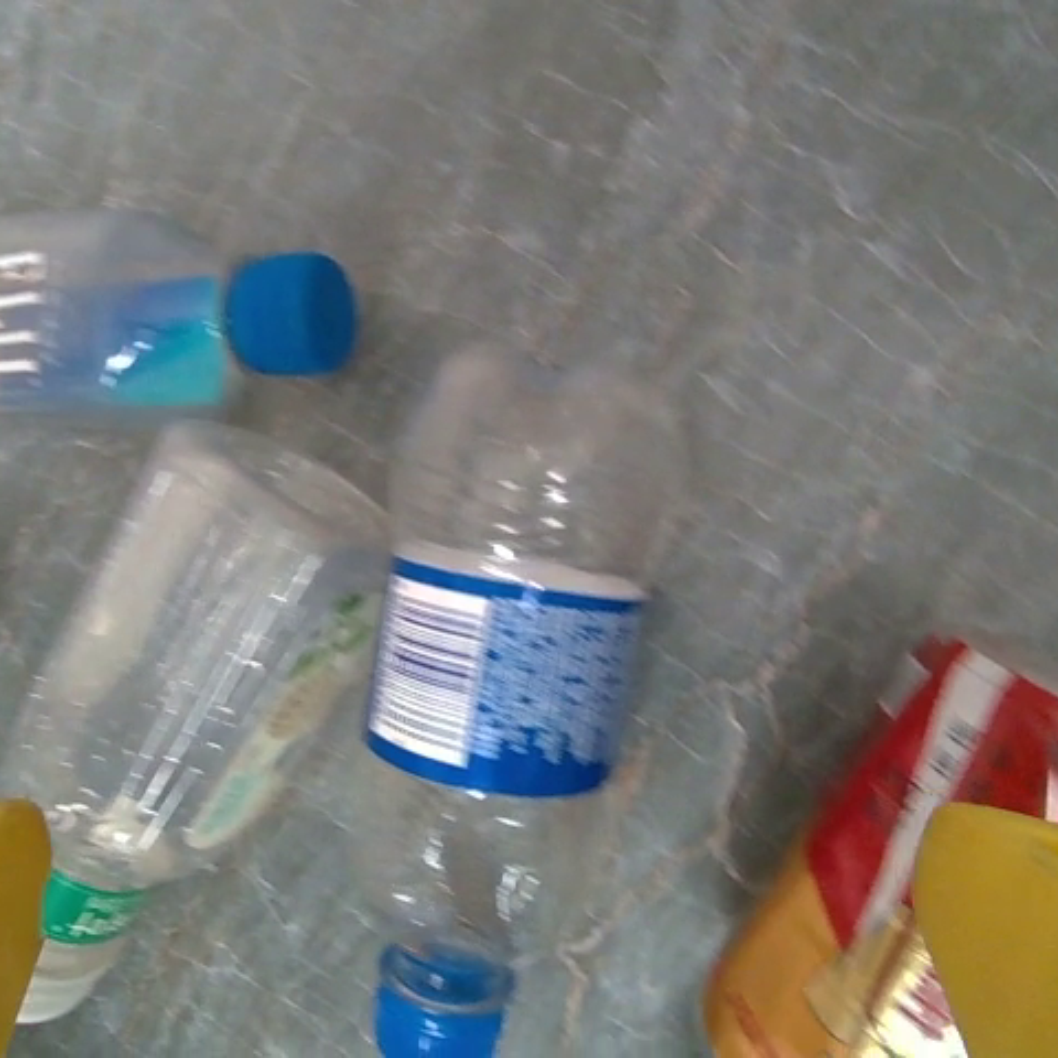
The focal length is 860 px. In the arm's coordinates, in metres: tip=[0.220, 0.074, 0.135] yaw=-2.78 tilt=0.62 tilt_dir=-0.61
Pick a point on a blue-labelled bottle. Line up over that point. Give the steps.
Blue-labelled bottle: pixel (508, 662)
Where the gripper would land: (679, 690)
Offset right in the picture ≈ -0.023 m
Offset up in the picture ≈ 0.012 m
Picture right, in the arm's axes = (cos(yaw), sin(yaw)) = (cos(-2.78), sin(-2.78)) = (-0.935, -0.354)
Picture up, in the arm's axes = (-sin(yaw), cos(yaw)) = (0.354, -0.935)
Move = offset right × picture right + offset up × picture up = -0.023 × (-0.935, -0.354) + 0.012 × (0.354, -0.935) = (0.026, -0.003) m
Goal = tip + move = (0.220, 0.074) + (0.026, -0.003) = (0.246, 0.071) m
Length of the move = √(0.026² + (-0.003)²) = 0.026 m
Already lined up (within 0.02 m)? 0.026 ≥ 0.02, so no
